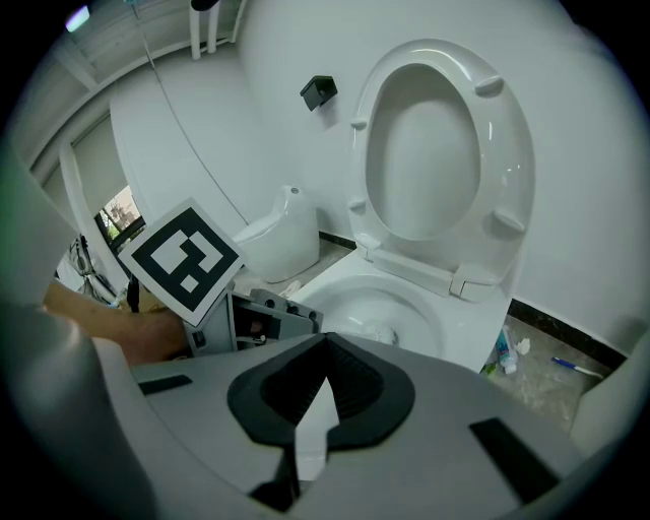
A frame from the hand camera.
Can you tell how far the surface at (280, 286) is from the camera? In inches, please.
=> 44.0
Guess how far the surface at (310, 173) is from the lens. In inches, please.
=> 45.0
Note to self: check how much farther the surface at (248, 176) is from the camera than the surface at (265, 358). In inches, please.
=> 53.1
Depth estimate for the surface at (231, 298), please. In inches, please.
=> 3.8
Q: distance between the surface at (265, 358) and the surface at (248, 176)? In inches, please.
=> 72.3
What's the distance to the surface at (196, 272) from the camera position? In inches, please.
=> 3.1
